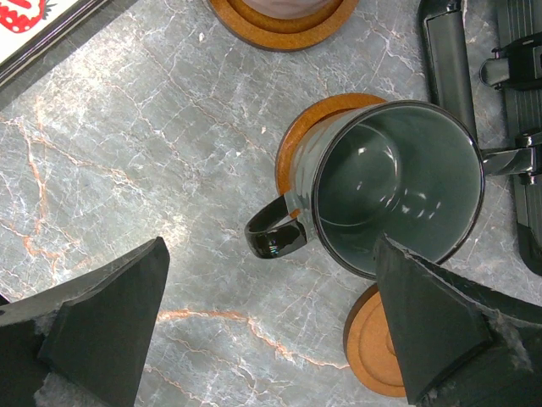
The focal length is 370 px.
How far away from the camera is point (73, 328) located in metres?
0.079

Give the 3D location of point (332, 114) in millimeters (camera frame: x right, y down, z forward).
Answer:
(43, -61, 254)

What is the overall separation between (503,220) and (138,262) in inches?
11.63

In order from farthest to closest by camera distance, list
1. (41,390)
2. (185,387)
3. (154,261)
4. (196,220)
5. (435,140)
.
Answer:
1. (185,387)
2. (196,220)
3. (435,140)
4. (154,261)
5. (41,390)

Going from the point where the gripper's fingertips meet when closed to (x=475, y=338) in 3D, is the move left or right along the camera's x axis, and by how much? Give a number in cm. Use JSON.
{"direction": "right", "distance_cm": 4.3}

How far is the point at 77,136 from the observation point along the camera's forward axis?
244mm

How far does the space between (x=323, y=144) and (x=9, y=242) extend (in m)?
0.225

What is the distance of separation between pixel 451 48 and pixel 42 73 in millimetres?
267

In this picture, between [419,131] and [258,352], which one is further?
[258,352]

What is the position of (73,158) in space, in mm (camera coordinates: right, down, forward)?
(-133, -31, 247)

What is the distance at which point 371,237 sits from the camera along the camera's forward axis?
244mm

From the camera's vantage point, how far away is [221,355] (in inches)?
11.44

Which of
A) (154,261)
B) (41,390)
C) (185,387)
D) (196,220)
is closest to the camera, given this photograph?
(41,390)

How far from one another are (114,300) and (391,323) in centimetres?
9.2

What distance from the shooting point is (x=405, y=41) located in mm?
258

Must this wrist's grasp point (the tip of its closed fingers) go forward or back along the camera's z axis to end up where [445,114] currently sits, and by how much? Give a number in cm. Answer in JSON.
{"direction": "forward", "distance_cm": 2.2}

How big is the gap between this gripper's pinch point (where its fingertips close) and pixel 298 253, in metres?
0.135

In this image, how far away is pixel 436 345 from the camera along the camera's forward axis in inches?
3.70

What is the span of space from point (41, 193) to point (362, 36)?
0.805 feet

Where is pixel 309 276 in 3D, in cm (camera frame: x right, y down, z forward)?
(3.0, 5.7, 28.6)

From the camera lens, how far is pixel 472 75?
0.269m

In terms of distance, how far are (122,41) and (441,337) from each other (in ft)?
0.800

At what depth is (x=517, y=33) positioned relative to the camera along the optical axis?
0.776 feet

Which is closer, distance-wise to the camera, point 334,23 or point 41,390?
point 41,390

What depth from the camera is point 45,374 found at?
70 millimetres

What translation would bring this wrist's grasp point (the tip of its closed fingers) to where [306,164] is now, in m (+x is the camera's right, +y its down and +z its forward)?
(0.020, -0.039, 0.053)

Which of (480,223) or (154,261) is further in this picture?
(480,223)
